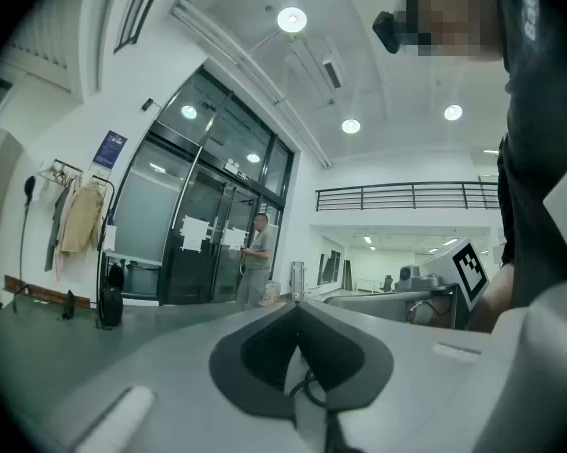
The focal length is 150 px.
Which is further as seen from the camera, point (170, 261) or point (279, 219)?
point (279, 219)

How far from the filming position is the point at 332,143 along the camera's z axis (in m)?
4.361

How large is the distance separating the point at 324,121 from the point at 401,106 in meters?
2.071

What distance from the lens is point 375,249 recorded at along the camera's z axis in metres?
5.795

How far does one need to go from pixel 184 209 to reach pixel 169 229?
0.392m

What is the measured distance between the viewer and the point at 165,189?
1995 millimetres

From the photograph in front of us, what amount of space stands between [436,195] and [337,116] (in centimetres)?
344.7

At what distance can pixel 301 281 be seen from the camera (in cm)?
431.1

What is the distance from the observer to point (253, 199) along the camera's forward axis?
3.373m

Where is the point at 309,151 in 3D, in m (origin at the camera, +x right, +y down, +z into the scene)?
(0.808, -2.433, 4.538)

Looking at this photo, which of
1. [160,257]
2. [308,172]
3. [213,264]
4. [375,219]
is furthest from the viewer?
[308,172]

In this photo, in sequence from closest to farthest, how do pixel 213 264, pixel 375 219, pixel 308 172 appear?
pixel 213 264
pixel 375 219
pixel 308 172

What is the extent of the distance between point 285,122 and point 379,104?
7.979 feet

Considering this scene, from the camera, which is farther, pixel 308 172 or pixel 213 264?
pixel 308 172

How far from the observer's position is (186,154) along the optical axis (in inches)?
85.86

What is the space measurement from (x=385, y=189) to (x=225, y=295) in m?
4.914

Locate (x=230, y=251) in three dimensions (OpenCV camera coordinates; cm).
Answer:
(-106.0, 49.5, 293.3)

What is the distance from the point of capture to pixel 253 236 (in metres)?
3.400

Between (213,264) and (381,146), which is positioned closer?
(213,264)

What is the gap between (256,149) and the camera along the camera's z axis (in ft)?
11.313

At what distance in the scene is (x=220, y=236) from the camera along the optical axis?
2766mm

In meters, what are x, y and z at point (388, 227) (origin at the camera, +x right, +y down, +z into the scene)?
(2.946, 0.020, 3.673)

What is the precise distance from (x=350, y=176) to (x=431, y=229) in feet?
9.571
